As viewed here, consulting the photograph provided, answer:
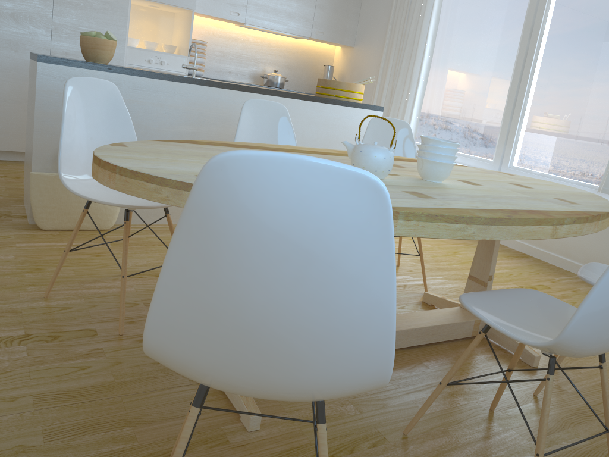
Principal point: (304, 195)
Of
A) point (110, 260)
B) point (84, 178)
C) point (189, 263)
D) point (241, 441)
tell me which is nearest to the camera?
point (189, 263)

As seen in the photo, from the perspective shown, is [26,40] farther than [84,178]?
Yes

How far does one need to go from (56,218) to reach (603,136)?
3642 millimetres

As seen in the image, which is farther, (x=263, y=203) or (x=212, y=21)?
(x=212, y=21)

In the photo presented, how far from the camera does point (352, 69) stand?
616 centimetres

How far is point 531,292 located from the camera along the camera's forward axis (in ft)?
5.46

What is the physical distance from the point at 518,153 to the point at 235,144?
118 inches

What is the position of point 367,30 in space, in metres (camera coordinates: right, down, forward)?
(0.71, -1.86, 5.94)

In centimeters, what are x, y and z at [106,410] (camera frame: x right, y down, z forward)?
(-57, 62, 152)

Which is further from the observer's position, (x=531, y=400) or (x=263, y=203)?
(x=531, y=400)

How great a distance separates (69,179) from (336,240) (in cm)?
163

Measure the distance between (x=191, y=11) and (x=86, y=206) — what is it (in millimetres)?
3399

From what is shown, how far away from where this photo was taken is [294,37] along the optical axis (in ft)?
19.8

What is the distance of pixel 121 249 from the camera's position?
2835 mm

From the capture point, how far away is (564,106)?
4.00 metres

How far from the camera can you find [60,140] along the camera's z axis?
6.66 feet

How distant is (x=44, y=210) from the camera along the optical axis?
290 centimetres

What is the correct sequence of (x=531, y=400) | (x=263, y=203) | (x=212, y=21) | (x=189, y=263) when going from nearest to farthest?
(x=263, y=203) < (x=189, y=263) < (x=531, y=400) < (x=212, y=21)

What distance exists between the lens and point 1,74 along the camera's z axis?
4.29 m

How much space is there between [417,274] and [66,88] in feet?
7.13

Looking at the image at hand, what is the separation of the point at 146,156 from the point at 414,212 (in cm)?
79

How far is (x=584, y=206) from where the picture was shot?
6.34 feet

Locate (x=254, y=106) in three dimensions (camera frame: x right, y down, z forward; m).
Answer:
(-0.26, -0.46, 2.77)
